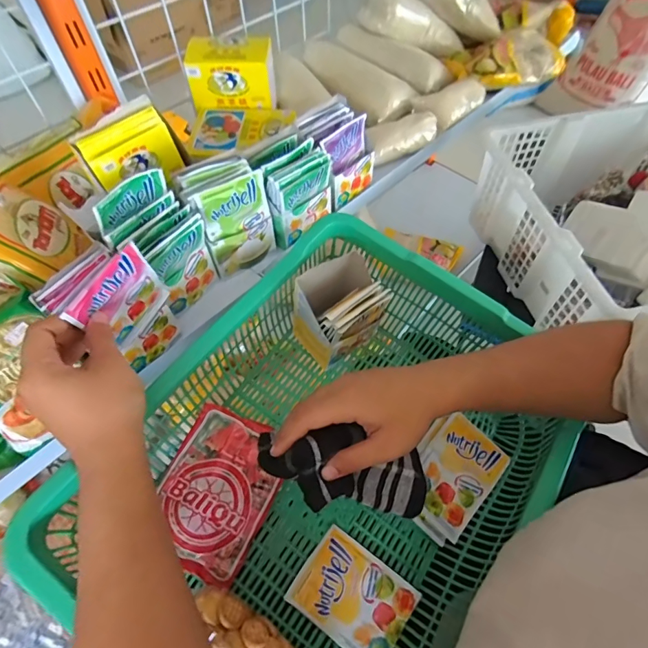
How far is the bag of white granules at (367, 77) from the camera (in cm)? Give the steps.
Endpoints: (303, 49), (407, 111)
Physical size ≈ 20.4 cm
Size in pixels = √((407 − 303)² + (111 − 49)²) = 121 px
Focal length ≈ 410 px
Depth = focal length × physical size ÷ size in pixels = 410 × 20.4 ÷ 121 = 69.1 cm
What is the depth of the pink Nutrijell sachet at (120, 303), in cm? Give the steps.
Endpoints: (136, 246), (67, 322)
Physical size ≈ 9.3 cm
Size in pixels = √((136 − 67)² + (322 − 246)²) = 103 px
Depth = focal length × physical size ÷ size in pixels = 410 × 9.3 ÷ 103 = 37.0 cm
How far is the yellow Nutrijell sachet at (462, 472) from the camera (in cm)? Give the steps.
Endpoints: (480, 430), (416, 523)
Physical size ≈ 12.1 cm
Size in pixels = √((480 − 416)² + (523 − 430)²) = 113 px
Depth = focal length × physical size ÷ size in pixels = 410 × 12.1 ÷ 113 = 43.9 cm
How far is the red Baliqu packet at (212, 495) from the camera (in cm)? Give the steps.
Endpoints: (260, 423), (187, 572)
Physical size ≈ 17.0 cm
Size in pixels = √((260 − 187)² + (572 − 423)²) = 166 px
Depth = focal length × physical size ÷ size in pixels = 410 × 17.0 ÷ 166 = 42.0 cm
